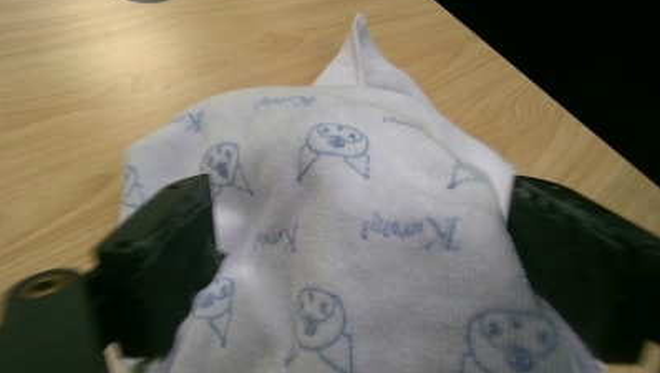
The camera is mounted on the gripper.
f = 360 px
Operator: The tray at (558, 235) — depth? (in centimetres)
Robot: I'd need a view that shows the tray, and this one doesn't.
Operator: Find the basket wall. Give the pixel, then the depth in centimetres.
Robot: I can't tell, because I don't see any basket wall.
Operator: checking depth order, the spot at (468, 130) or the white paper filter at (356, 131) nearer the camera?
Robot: I don't see the white paper filter anywhere in the frame.
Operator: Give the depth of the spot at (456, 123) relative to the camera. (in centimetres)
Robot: The depth is 27.0 cm.
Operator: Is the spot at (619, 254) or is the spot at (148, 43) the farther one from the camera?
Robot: Farther: the spot at (148, 43)
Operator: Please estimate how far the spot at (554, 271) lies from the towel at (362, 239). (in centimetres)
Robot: I get 4.3 cm.
